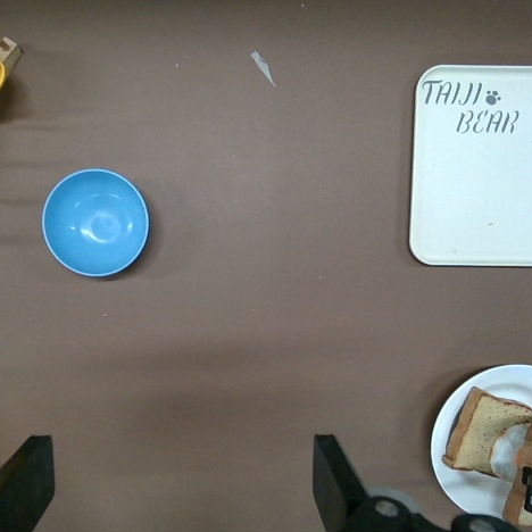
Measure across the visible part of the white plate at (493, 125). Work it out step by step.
Physical size ≈ 26.6 cm
Opposite edges: (491, 66), (491, 265)
Size in the image = 265 - 66 = 199 px
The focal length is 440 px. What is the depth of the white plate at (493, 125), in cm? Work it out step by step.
Depth = focal length * physical size / size in the image = 440 * 26.6 / 199 = 58.8 cm
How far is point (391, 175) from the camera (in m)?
0.595
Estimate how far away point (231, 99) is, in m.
0.591
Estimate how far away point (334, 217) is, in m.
0.599
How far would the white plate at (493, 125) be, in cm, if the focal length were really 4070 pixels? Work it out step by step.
Depth = focal length * physical size / size in the image = 4070 * 26.6 / 199 = 544.0 cm
